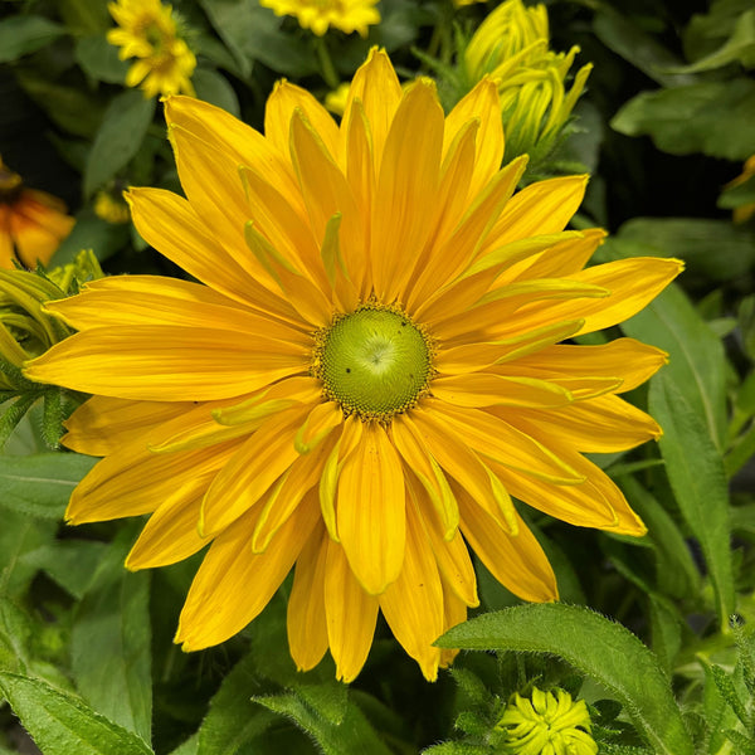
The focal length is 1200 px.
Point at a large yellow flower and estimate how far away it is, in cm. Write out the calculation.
Location: (354, 369)
Endpoints: (127, 560), (580, 183)
Apparent size = sqrt((580 - 127)^2 + (560 - 183)^2) = 589 px
True size: about 10.4 cm
Depth = focal length * true size / apparent size = 1200 * 10.4 / 589 = 21.2 cm
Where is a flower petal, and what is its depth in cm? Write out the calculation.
Location: (373, 510)
Endpoints: (370, 423), (374, 594)
Apparent size = sqrt((374 - 370)^2 + (594 - 423)^2) = 171 px
True size: about 2.9 cm
Depth = focal length * true size / apparent size = 1200 * 2.9 / 171 = 20.4 cm
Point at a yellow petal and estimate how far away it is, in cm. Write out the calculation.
Location: (167, 364)
Endpoints: (27, 366), (306, 361)
Apparent size = sqrt((306 - 27)^2 + (366 - 361)^2) = 279 px
True size: about 4.8 cm
Depth = focal length * true size / apparent size = 1200 * 4.8 / 279 = 20.6 cm
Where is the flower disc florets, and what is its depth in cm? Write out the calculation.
Location: (374, 361)
Endpoints: (316, 344), (429, 379)
Apparent size = sqrt((429 - 316)^2 + (379 - 344)^2) = 118 px
True size: about 2.2 cm
Depth = focal length * true size / apparent size = 1200 * 2.2 / 118 = 22.4 cm
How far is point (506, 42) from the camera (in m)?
0.249
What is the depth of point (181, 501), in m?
0.206
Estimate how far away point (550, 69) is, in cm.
23.7
